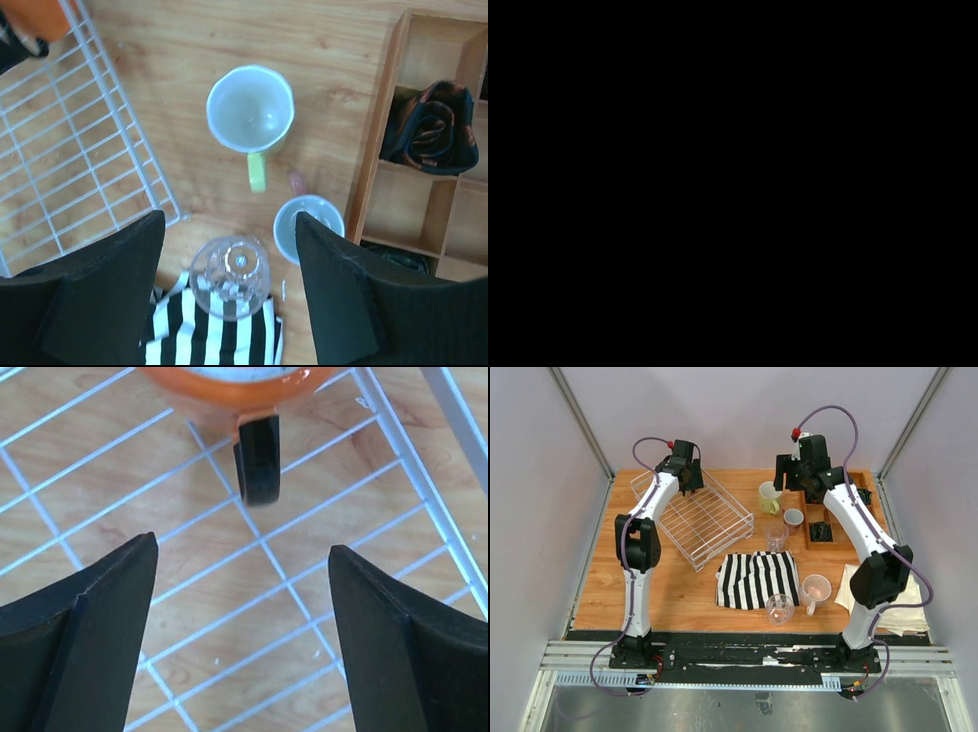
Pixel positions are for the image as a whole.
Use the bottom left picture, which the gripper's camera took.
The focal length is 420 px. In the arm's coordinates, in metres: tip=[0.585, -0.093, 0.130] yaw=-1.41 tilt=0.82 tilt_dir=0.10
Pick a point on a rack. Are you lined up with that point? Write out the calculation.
Rack: at (452, 418)
Spot straight below the gripper: (233, 517)
Gap right in the picture ≈ 0.079 m
Gap up in the picture ≈ 0.049 m
Picture right, in the arm's axes = (cos(yaw), sin(yaw)) = (cos(-1.41), sin(-1.41)) = (0.160, -0.987)
Picture up, in the arm's axes = (-sin(yaw), cos(yaw)) = (0.987, 0.160)
Move = gap right * picture right + gap up * picture up = 0.079 * (0.160, -0.987) + 0.049 * (0.987, 0.160) = (0.061, -0.070) m
Goal = tip + move = (0.585, -0.093) + (0.061, -0.070) = (0.646, -0.163) m
Length of the move = sqrt(0.061^2 + (-0.070)^2) = 0.093 m
Lined up (within 0.02 m)? 0.093 >= 0.02, so no
